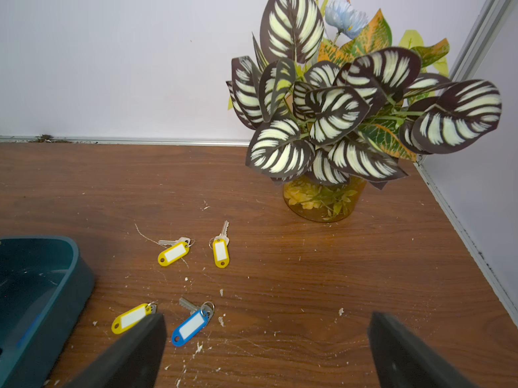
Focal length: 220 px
**Question:** Measured only along the gripper's pointing direction, how far away from the fingertips is the blue-tagged key at (x=196, y=322)? Measure in cm.
**Answer:** 13.5 centimetres

**Question:** Of the yellow-tagged key at (x=123, y=321) and the potted plant, which is nearer to your fingertips?
**Answer:** the potted plant

**Question:** How far left/right must the TCP travel to sit in line with the amber vase? Measure in cm.
**Answer:** right by 10.0 centimetres

**Question:** to reach the blue-tagged key at (x=196, y=322) do the jaws go right?
**Answer:** no

**Question:** From the fingertips, how far forward (along the gripper axis) is the amber vase? Measure in cm.
**Answer:** 27.6 centimetres

